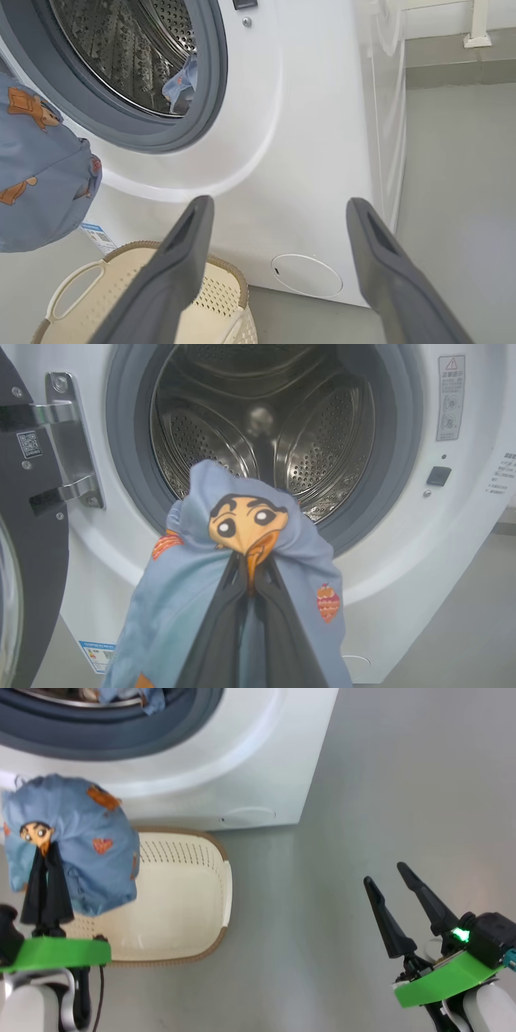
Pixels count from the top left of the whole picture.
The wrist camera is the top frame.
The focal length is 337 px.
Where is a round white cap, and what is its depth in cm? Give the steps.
Position in the image: (308, 275)
Endpoints: (270, 265), (343, 287)
Span in pixels = √((343 - 270)² + (287 - 265)²) = 76 px
Actual span ≈ 11.3 cm
Distance from the camera = focal length × actual span / span in pixels = 337 × 11.3 / 76 = 50.1 cm
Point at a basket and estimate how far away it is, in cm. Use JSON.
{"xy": [215, 307], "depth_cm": 58.9}
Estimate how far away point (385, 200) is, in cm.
43.7
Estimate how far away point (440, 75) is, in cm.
96.5
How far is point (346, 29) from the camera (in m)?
0.266
